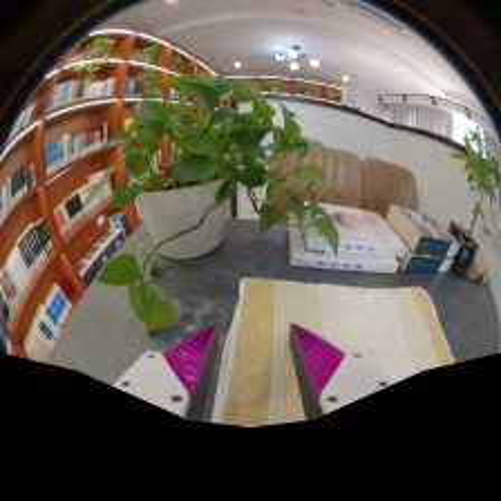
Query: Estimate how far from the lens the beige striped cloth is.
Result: 18.7 cm
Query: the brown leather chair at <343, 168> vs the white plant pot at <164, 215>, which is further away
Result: the brown leather chair
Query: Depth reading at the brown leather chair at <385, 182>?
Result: 77.5 cm
